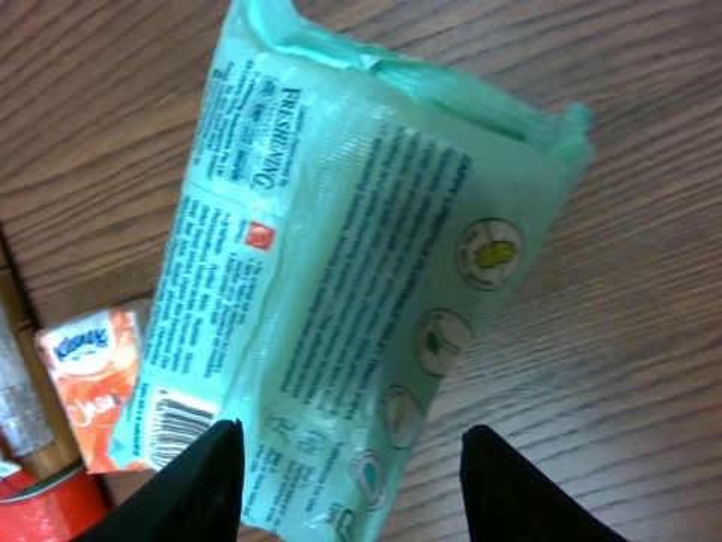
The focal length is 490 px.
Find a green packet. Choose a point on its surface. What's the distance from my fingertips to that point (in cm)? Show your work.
Where the fingertips would meet: at (355, 448), depth ≈ 9.5 cm
Green packet: at (379, 182), depth ≈ 8.9 cm
Forward = object depth - fingertip depth = 8.9 - 9.5 = -0.6 cm
Right of the fingertips ≈ 0.4 cm
Down from the fingertips ≈ -5.0 cm
Total distance = sqrt(forward^2 + right^2 + down^2) = sqrt((-0.6)^2 + 0.4^2 + (-5.0)^2) = 5.1 cm
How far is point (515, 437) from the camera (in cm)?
20.9
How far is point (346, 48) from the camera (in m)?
0.09
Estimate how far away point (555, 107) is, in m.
0.18
